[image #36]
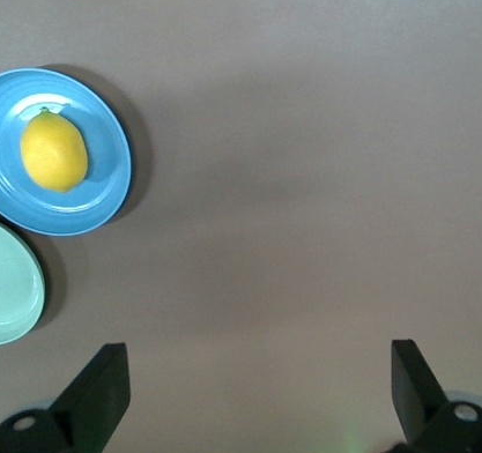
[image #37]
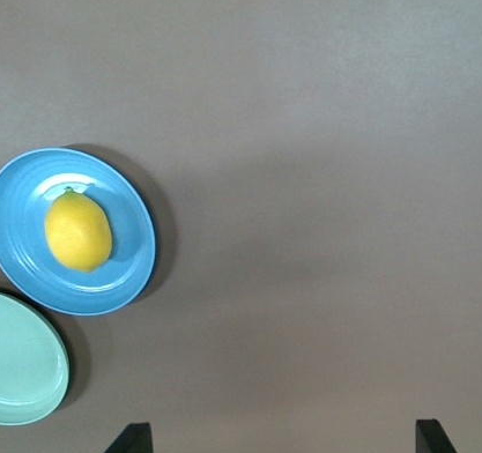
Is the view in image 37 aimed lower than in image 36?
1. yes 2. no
2. no
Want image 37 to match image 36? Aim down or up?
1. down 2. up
1. down
